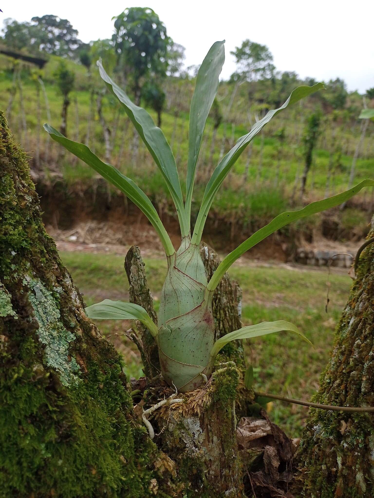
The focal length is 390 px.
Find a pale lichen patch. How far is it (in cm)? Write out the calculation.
Pixel: (52, 332)
Opposite edges: (33, 278), (70, 383)
Apparent size = √((70 - 33)² + (383 - 278)²) = 111 px
Real size ≈ 7.4 cm
Distance from the camera = focal length × real size / apparent size = 390 × 7.4 / 111 = 26.0 cm
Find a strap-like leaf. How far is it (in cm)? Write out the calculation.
Pixel: (202, 111)
Opposite edges: (187, 220), (217, 41)
Apparent size = √((217 - 187)² + (220 - 41)²) = 181 px
Real size ≈ 17.8 cm
Distance from the camera = focal length × real size / apparent size = 390 × 17.8 / 181 = 38.4 cm
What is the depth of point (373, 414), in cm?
30.6
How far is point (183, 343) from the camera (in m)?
0.332
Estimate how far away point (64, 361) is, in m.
0.260
